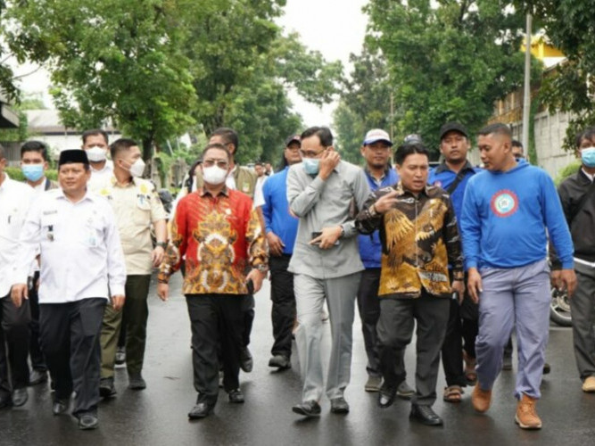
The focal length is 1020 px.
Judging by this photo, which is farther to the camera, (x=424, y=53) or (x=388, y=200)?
(x=424, y=53)

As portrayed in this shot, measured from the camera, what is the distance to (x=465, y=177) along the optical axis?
8.05 m

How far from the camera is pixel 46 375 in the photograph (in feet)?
29.4

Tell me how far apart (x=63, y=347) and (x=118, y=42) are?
2218 centimetres

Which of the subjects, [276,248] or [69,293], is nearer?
[69,293]

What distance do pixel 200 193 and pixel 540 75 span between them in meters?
38.9

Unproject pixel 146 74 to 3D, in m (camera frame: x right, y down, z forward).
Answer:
(-4.21, -4.15, 28.55)

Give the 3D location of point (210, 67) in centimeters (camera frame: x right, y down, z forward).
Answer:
(-393, -699, 4588)

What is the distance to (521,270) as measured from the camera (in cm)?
699

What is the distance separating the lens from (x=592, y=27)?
15525mm

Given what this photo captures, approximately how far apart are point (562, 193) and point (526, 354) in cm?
208

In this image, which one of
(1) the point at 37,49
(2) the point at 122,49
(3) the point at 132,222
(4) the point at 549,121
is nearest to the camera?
(3) the point at 132,222

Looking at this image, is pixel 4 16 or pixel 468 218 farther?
pixel 4 16

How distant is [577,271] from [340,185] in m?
2.33

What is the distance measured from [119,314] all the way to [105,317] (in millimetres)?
124

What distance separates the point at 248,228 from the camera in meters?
7.55

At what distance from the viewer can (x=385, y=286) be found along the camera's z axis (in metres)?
7.13

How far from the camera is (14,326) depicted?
7839 millimetres

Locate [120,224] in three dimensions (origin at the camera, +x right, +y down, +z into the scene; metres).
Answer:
(-1.44, 0.01, 8.32)

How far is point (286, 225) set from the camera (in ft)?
31.3

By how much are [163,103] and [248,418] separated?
2303 centimetres

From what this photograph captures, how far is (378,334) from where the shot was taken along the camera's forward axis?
724 centimetres

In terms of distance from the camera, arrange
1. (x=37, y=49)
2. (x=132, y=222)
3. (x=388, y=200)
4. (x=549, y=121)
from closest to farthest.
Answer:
1. (x=388, y=200)
2. (x=132, y=222)
3. (x=37, y=49)
4. (x=549, y=121)
